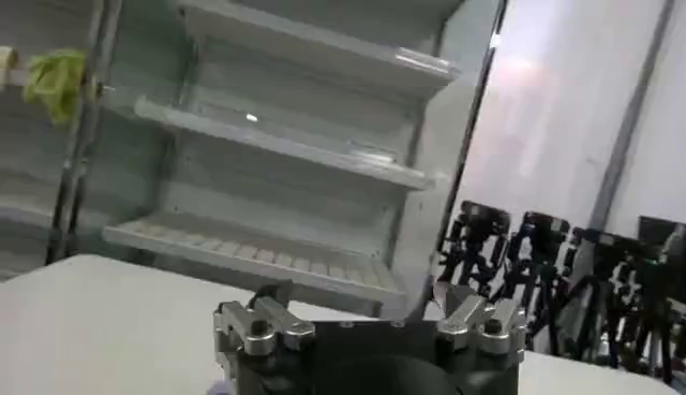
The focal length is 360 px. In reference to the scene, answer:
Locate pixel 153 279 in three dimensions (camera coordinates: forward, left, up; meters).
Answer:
(0.597, 0.322, -0.131)

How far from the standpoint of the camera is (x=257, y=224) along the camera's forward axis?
1.38m

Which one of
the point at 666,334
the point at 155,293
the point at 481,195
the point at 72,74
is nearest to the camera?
the point at 155,293

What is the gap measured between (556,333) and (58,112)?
6.057 feet

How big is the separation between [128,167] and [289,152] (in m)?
0.51

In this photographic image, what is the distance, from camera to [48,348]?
37.1 centimetres

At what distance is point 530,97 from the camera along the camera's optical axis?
1.68 meters

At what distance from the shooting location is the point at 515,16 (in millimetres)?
1641

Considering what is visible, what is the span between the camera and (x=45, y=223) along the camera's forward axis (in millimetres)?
949

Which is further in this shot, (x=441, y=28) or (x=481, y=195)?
(x=481, y=195)

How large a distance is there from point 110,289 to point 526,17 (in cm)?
192.6

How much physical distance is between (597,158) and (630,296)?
2.452ft

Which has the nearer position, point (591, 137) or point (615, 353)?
point (615, 353)

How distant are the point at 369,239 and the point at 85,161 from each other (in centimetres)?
96.1

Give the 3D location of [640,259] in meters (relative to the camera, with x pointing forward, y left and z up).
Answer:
(1.235, -1.044, -0.201)

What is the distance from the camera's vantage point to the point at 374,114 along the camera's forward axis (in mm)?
1406

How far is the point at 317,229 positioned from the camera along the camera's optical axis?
1.41 metres

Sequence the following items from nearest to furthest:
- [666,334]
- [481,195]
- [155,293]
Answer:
[155,293], [666,334], [481,195]

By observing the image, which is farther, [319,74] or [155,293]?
[319,74]

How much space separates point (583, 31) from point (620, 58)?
232 millimetres

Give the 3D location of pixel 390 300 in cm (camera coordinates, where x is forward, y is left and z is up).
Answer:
(106.4, -14.0, -29.4)

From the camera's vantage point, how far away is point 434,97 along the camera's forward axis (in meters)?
1.30

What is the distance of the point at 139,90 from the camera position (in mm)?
1037
